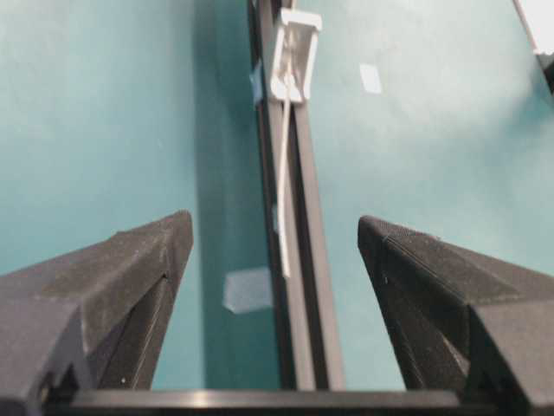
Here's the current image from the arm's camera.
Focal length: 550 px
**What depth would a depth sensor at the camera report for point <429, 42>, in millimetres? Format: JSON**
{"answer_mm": 362}

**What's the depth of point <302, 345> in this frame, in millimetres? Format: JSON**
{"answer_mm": 210}

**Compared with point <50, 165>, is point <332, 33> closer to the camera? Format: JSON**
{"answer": false}

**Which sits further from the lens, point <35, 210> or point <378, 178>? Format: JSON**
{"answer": "point <378, 178>"}

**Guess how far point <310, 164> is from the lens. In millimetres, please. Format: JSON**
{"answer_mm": 248}

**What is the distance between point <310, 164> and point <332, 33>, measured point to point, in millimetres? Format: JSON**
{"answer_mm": 129}

